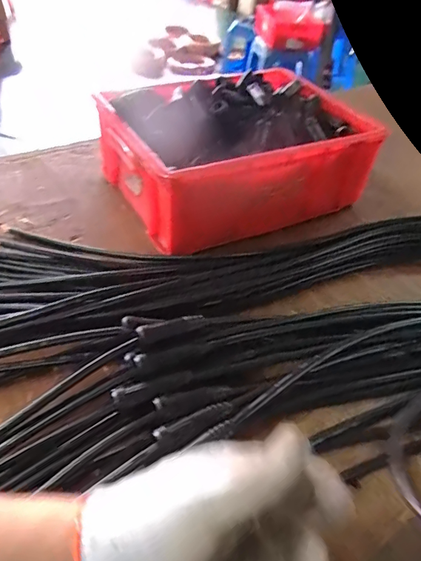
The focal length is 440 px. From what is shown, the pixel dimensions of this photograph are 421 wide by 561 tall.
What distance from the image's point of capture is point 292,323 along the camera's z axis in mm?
518

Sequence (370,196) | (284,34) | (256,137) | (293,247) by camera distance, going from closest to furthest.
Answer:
1. (293,247)
2. (256,137)
3. (370,196)
4. (284,34)

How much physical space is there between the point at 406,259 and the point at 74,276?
470 millimetres

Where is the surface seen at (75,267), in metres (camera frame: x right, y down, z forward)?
(-0.181, -0.017, 0.589)

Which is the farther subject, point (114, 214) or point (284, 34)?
point (284, 34)

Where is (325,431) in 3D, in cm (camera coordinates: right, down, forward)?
(11.7, 15.3, 44.6)

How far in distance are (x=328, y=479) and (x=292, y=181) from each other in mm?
483

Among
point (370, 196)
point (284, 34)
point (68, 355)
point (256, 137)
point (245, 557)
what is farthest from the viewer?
point (284, 34)

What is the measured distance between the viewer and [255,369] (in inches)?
18.61

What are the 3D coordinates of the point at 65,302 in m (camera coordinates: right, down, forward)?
(-0.171, 0.026, 0.519)

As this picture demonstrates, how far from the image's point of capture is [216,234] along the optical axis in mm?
696

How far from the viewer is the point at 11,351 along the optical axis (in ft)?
1.54

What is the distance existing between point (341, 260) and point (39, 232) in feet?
1.48

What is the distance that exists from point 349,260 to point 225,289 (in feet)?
0.64

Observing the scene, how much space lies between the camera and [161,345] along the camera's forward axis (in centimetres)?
45.4

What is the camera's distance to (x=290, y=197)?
2.289 feet

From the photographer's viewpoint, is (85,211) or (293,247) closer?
(293,247)

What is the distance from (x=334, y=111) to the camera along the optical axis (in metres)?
0.78

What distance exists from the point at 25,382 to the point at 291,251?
1.235 ft

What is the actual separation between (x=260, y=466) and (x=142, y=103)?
61.1 cm

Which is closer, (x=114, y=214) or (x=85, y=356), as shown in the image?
(x=85, y=356)

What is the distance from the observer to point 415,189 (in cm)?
92.4

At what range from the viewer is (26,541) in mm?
249
